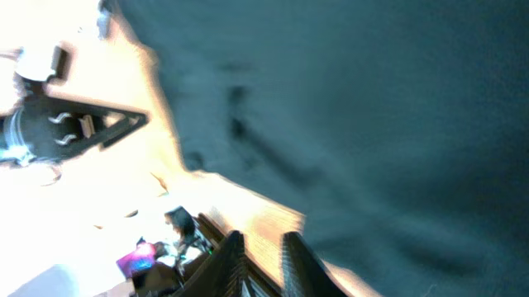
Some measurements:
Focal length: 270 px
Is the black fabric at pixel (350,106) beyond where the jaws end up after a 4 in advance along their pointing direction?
Nope.
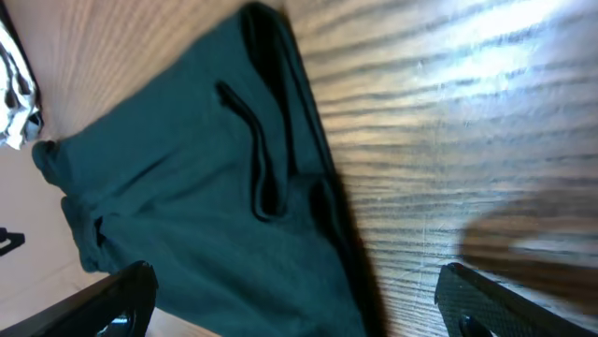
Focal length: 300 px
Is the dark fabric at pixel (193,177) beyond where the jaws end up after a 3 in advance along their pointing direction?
Yep.
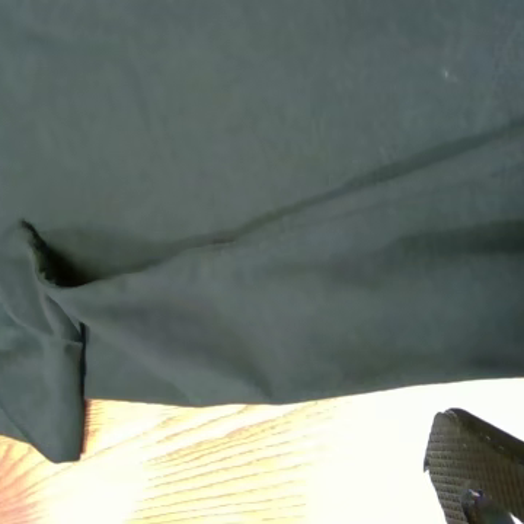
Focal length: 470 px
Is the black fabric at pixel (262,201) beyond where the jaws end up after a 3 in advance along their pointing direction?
Yep.
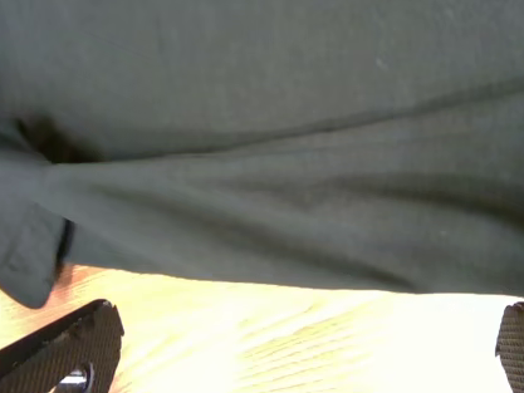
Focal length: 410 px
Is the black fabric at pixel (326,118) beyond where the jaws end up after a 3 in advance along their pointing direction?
Yep.
